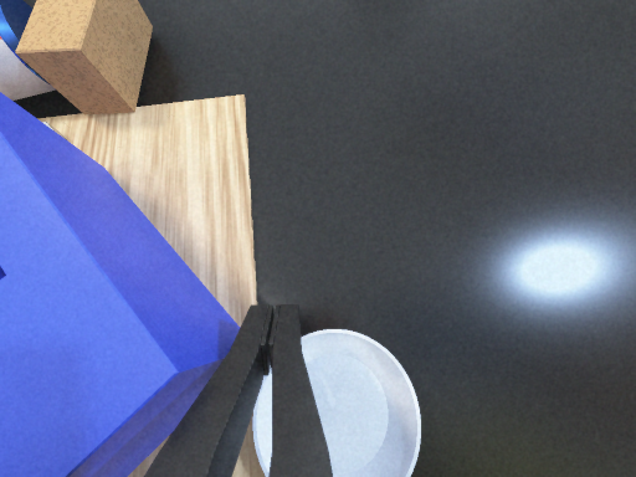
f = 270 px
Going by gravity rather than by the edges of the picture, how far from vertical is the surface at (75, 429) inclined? 90 deg
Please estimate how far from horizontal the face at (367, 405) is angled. 0 deg
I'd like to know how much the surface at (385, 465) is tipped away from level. 38 deg
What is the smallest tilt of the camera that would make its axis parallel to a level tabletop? 72 deg
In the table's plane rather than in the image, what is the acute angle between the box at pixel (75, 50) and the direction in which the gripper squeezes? 89 deg
